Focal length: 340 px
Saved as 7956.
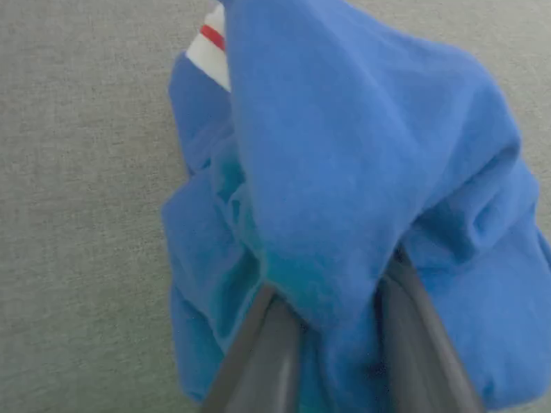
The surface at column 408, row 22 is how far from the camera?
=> Approx. 25cm
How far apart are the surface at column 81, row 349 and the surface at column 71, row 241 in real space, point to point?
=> Approx. 4cm
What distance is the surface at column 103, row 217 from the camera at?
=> Approx. 15cm
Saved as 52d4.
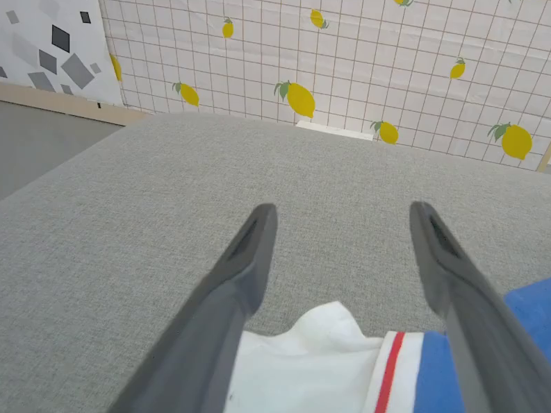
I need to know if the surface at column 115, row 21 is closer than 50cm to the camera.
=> No
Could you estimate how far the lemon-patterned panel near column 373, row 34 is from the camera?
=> Approx. 78cm
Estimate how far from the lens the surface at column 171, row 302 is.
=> Approx. 23cm
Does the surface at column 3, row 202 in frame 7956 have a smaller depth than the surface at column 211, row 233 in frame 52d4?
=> Yes
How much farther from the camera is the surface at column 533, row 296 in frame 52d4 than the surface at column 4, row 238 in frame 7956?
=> 6cm
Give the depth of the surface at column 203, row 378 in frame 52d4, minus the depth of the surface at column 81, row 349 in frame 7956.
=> -7cm
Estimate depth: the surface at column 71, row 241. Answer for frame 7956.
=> Approx. 15cm
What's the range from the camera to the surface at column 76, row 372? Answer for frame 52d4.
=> Approx. 20cm
